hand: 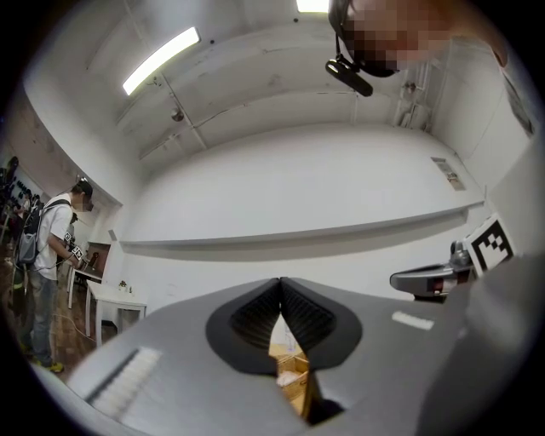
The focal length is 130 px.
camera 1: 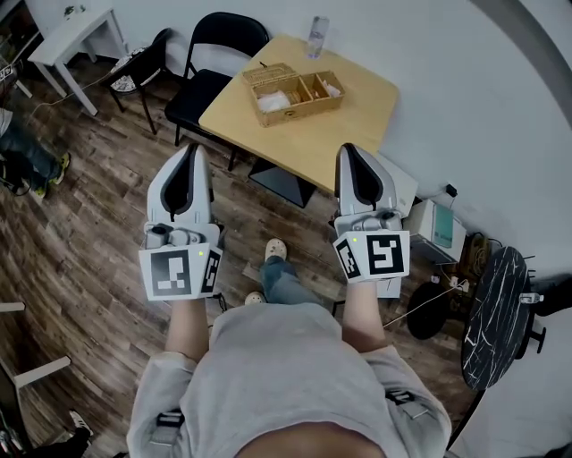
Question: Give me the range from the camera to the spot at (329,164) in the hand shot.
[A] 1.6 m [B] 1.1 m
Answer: B

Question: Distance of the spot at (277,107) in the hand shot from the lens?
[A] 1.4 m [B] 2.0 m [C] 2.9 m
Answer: A

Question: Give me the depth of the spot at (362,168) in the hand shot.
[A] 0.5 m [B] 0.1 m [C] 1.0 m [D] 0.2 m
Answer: C

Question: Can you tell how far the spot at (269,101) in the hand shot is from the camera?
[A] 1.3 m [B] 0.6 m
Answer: A

